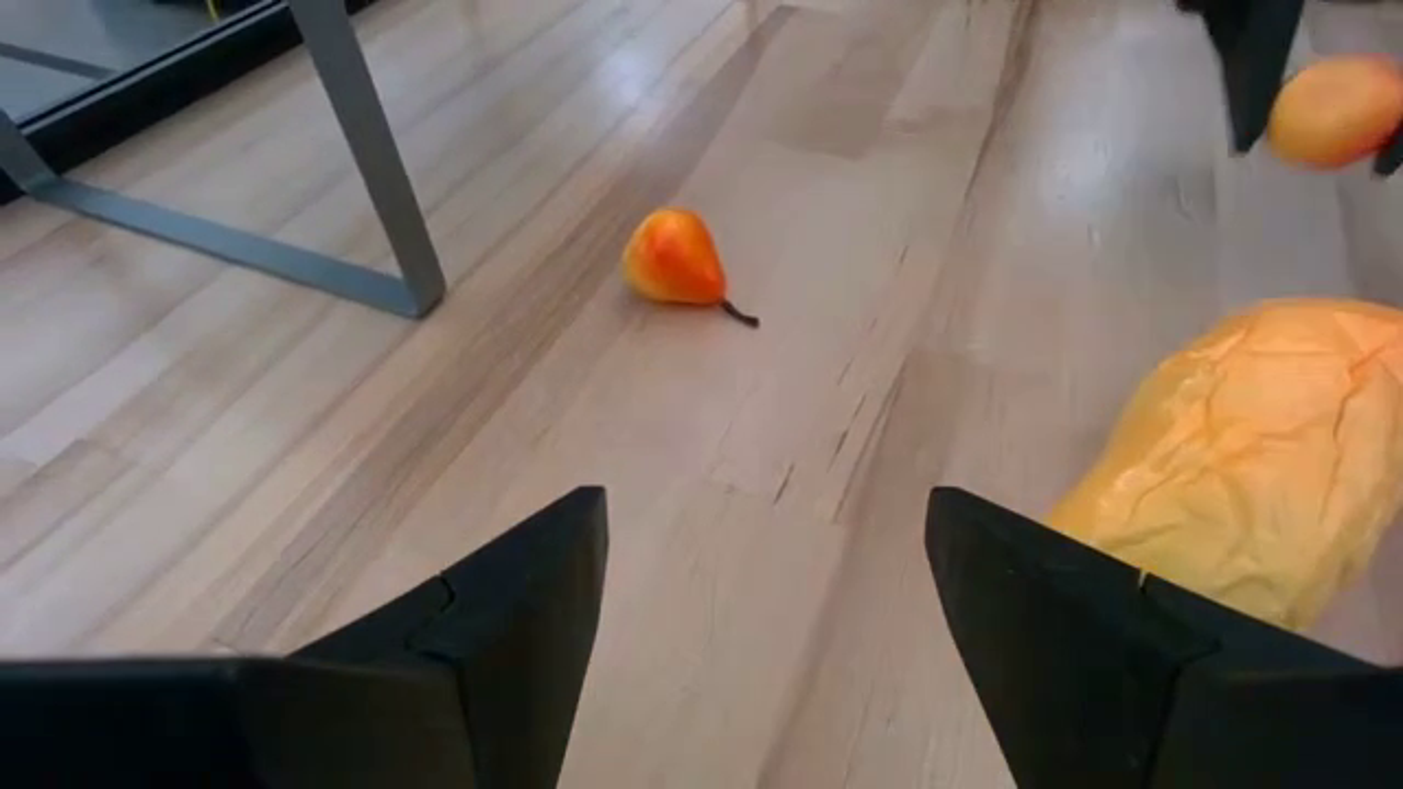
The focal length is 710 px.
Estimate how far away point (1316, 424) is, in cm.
14.5
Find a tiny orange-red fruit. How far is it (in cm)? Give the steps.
Pixel: (1338, 110)
Edges: (1335, 58), (1335, 167)
Apparent size = 167 - 58 = 109 px
Actual size ≈ 3.1 cm
Depth = focal length × actual size / apparent size = 710 × 3.1 / 109 = 20.2 cm
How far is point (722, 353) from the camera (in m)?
0.235
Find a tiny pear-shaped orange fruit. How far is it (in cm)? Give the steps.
Pixel: (674, 272)
Edges: (686, 302), (707, 228)
Apparent size = √((707 - 686)² + (302 - 228)²) = 77 px
Actual size ≈ 2.5 cm
Depth = focal length × actual size / apparent size = 710 × 2.5 / 77 = 23.1 cm
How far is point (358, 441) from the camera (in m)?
0.217
